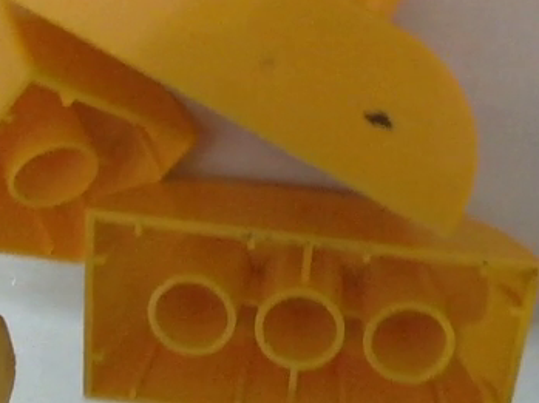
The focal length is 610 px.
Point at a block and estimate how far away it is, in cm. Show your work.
Location: (283, 304)
Opposite edges: (86, 278), (524, 335)
Apparent span = √((524 − 86)² + (335 − 278)²) = 442 px
Actual span ≈ 6.2 cm
Depth = focal length × actual span ÷ apparent span = 610 × 6.2 ÷ 442 = 8.6 cm
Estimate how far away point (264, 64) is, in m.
0.07
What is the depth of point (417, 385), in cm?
9.4
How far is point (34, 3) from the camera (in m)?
0.07
